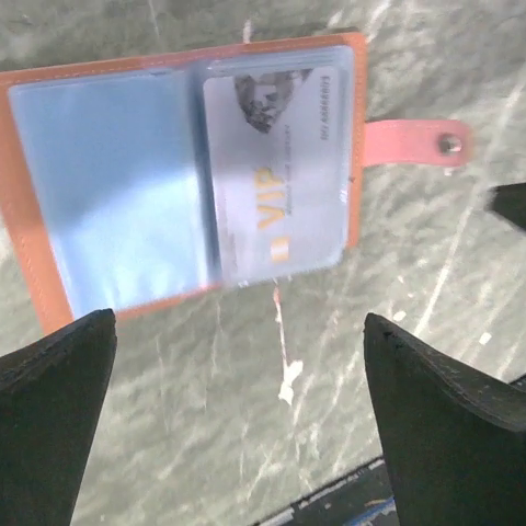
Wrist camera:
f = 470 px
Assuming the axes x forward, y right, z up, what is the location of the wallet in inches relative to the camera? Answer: 7.2, -1.2, 1.6
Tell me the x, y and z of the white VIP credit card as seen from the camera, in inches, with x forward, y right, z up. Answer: 7.3, 0.3, 2.2
